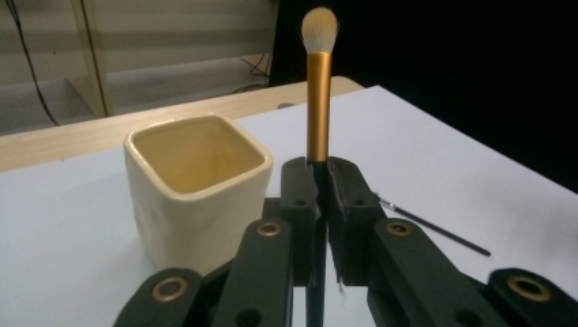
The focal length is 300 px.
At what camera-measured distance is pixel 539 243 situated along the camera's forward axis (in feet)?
1.198

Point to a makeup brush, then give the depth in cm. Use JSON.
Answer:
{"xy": [318, 102], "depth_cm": 8.2}

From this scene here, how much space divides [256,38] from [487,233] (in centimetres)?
168.2

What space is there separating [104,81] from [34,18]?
12.46 inches

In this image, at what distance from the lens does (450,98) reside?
107.6cm

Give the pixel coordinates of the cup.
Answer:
(198, 187)

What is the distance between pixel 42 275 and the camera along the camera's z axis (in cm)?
22.0

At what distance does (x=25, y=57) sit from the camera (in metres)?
1.054

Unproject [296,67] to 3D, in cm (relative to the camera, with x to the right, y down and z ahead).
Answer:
(4.1, -48.8, 150.7)

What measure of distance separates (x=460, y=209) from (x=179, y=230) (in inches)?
14.12

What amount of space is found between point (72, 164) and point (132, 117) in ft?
0.442

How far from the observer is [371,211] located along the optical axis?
7.6cm

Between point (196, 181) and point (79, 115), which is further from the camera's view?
point (79, 115)

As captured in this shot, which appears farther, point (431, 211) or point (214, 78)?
point (214, 78)

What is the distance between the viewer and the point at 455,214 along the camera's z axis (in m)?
0.374

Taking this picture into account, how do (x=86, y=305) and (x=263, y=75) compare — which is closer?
(x=86, y=305)

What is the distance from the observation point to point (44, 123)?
127.8 centimetres

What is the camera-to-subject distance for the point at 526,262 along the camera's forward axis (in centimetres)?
33.5

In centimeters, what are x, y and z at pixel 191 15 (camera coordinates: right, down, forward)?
(-46.5, -70.7, 140.7)
